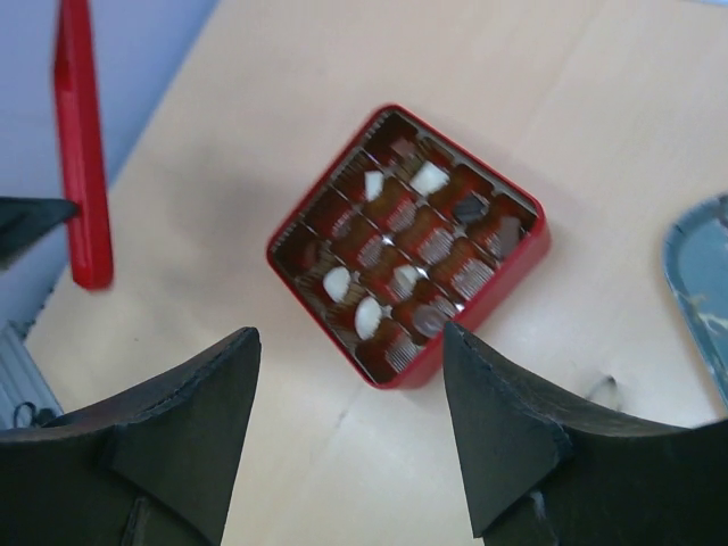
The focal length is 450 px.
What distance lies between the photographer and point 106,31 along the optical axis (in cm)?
60.7

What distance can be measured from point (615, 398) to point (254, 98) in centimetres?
50.3

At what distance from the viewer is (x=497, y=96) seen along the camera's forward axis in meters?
0.405

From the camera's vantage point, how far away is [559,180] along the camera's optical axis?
0.364m

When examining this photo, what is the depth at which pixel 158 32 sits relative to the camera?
65.2 cm

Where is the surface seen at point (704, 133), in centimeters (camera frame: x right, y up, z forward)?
(24.6, 10.4, 32.3)

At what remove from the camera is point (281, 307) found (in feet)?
1.522

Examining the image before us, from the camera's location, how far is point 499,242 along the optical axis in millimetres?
353

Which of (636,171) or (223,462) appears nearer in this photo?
(223,462)

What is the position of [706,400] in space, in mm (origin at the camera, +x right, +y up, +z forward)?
(222, -81, 289)

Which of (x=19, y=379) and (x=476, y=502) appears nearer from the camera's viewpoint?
(x=476, y=502)

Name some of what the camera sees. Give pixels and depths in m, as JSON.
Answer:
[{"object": "gridded red box", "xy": [489, 298], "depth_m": 0.333}]

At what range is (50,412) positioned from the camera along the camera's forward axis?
0.600 metres

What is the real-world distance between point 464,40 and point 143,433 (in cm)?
46.2

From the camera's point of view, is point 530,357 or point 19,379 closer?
point 530,357

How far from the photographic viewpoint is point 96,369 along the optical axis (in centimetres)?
58.2

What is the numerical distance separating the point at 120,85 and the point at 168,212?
23.0 cm

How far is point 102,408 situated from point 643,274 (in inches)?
13.63
